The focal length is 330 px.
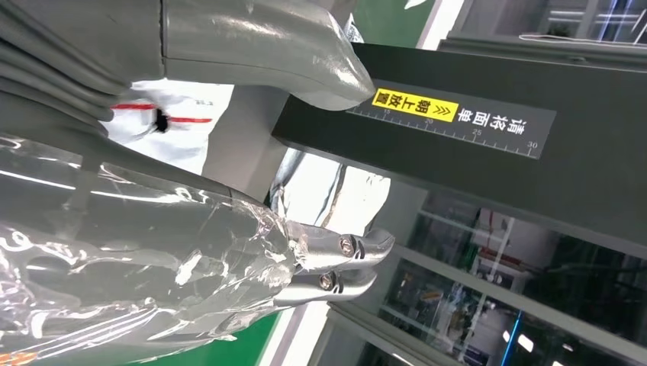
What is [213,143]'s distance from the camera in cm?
36.1
